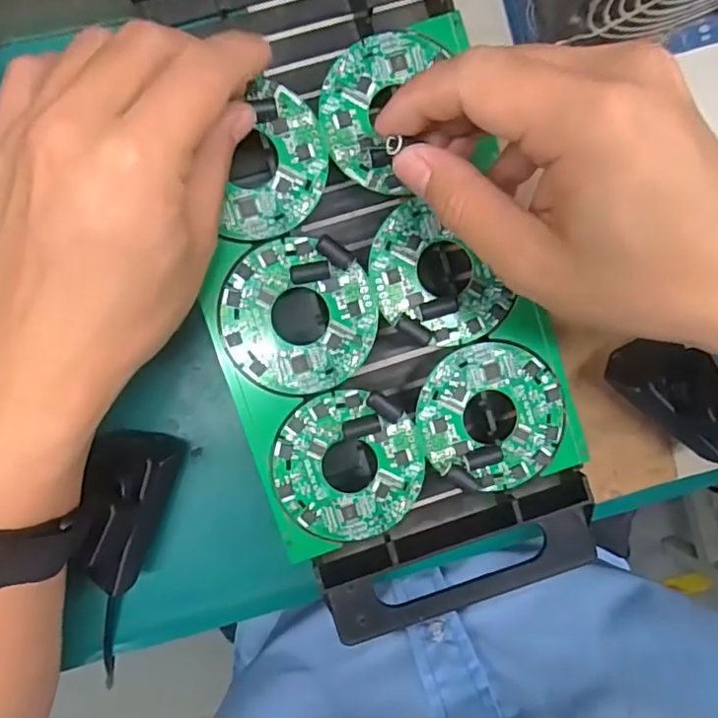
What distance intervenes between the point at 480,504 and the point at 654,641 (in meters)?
0.110

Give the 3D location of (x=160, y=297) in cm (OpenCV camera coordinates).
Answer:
(-7.1, -2.2, 20.9)

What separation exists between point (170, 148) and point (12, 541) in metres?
0.149

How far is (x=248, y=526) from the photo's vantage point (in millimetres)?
306

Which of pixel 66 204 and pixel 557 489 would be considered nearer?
pixel 66 204

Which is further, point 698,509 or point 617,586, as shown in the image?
point 698,509

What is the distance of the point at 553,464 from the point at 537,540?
4.7cm

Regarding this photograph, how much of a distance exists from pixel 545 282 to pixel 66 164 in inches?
6.25

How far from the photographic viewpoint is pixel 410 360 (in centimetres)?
30.5

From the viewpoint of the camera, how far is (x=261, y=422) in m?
0.261

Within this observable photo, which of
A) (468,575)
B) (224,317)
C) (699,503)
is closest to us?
(224,317)

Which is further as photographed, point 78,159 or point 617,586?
point 617,586

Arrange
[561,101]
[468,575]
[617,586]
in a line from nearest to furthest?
[561,101], [468,575], [617,586]

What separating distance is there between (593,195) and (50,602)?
26.9cm

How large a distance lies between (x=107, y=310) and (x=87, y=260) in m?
0.017

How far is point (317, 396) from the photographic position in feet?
0.863

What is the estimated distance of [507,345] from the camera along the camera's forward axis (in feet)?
0.891

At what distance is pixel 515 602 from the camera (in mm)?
343

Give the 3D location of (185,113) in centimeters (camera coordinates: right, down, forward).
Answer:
(-5.6, -8.0, 19.1)

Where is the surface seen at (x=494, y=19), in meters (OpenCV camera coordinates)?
(0.069, -0.174, 0.302)

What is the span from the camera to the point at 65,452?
0.209 m

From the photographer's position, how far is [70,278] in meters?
0.192

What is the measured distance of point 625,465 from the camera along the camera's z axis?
1.032 feet
